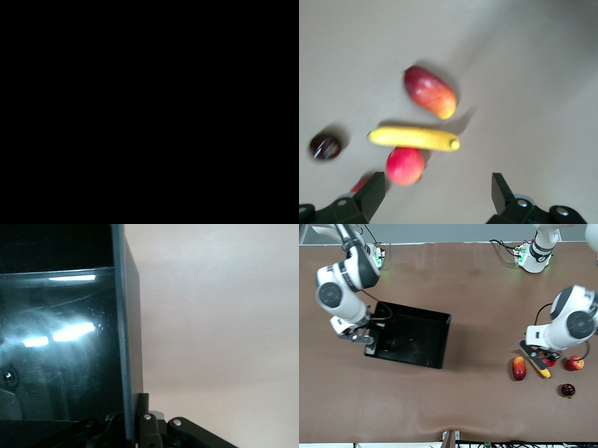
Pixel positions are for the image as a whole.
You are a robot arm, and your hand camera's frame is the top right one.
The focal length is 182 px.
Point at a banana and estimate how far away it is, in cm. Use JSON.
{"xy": [414, 138], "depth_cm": 37.2}
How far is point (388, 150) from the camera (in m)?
0.420
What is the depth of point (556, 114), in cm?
40.2
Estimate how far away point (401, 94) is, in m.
0.383
